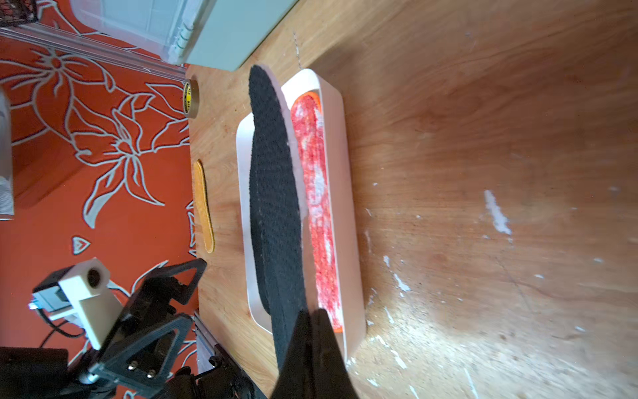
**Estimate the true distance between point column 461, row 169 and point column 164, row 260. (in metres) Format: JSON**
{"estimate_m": 0.808}

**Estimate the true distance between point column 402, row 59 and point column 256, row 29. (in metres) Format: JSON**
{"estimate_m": 0.229}

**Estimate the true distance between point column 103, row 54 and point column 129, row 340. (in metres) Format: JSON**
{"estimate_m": 0.763}

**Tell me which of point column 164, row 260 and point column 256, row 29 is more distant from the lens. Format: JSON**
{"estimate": "point column 164, row 260"}

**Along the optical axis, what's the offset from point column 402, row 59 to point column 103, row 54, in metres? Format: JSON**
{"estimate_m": 0.441}

